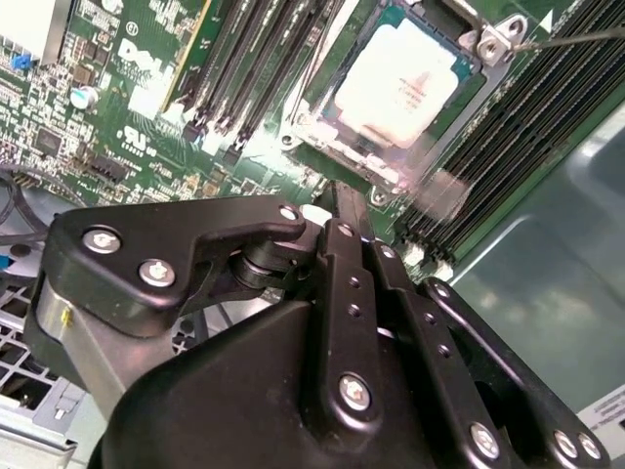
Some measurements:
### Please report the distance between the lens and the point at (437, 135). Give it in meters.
0.184 meters

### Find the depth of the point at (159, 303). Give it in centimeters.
6.8 centimeters

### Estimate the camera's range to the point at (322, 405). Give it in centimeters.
6.1 centimeters

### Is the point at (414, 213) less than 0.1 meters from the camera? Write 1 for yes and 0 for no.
0

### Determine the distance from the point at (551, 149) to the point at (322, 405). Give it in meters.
0.182 meters

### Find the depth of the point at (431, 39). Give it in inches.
6.3 inches

